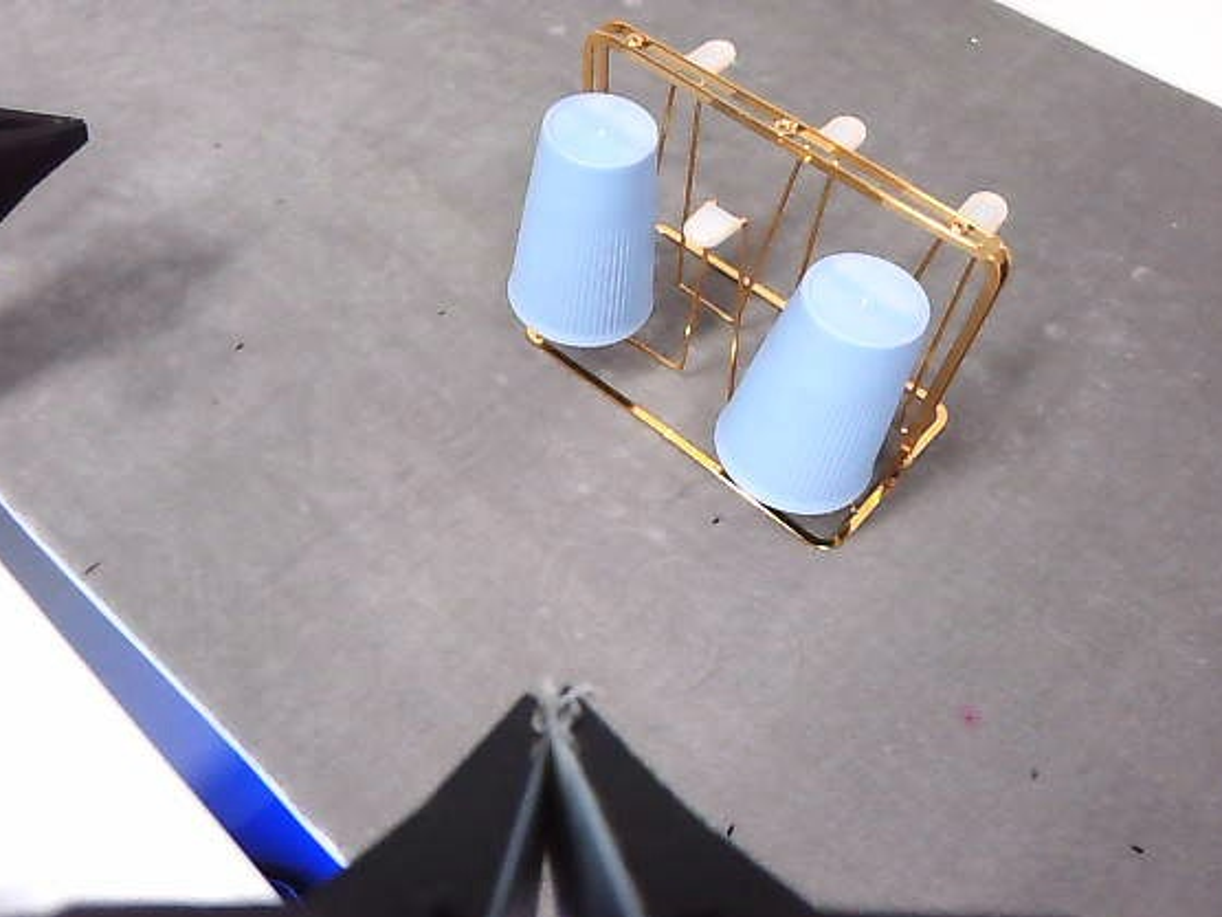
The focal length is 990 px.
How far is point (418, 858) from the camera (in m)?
0.086
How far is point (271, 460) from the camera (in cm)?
54.3
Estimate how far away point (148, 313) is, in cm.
59.2
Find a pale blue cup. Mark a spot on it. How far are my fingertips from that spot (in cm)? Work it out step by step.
Where the fingertips would meet: pixel (568, 762), depth ~ 12.3 cm
Pale blue cup: pixel (583, 258), depth ~ 48.7 cm
Forward = object depth - fingertip depth = 48.7 - 12.3 = 36.4 cm
Right of the fingertips ~ 1.0 cm
Down from the fingertips ~ -16.1 cm
Distance = sqrt(forward**2 + right**2 + down**2) = sqrt(36.4**2 + 1.0**2 + (-16.1)**2) = 39.8 cm
